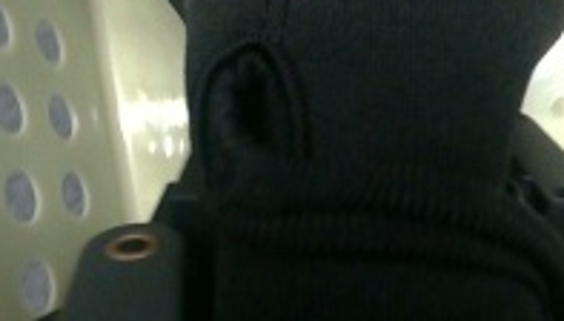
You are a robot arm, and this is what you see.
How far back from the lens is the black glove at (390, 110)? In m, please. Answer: 0.065 m or so.
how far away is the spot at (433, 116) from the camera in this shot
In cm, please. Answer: I'd say 6.5 cm.
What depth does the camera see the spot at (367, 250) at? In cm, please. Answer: I'd estimate 6.2 cm.
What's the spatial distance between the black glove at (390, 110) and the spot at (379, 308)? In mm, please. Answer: Straight line: 20 mm.
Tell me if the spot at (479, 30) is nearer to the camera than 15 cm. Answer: yes
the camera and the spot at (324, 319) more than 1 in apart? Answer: yes
